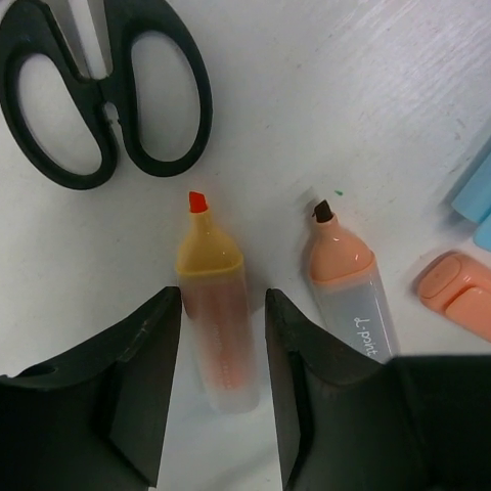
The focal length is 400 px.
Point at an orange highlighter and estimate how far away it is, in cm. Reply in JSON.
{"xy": [210, 270], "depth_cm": 13.3}
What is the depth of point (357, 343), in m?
0.15
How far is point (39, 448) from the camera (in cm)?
5.1
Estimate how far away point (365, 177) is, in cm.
12.7
